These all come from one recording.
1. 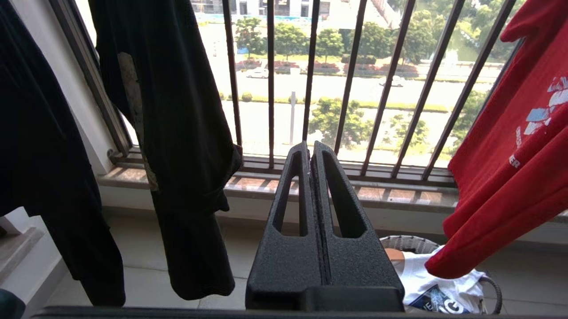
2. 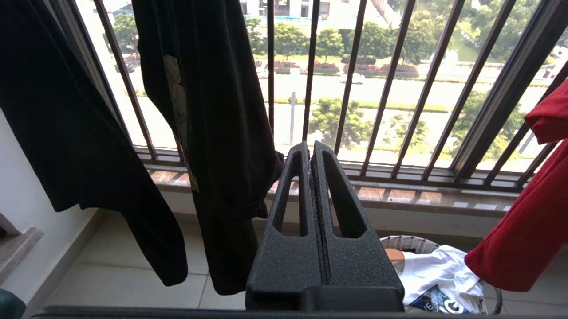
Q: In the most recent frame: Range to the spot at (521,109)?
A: Approximately 994 millimeters
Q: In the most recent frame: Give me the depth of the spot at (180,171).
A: Approximately 1265 millimeters
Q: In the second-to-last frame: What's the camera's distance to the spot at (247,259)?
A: Approximately 1245 millimeters
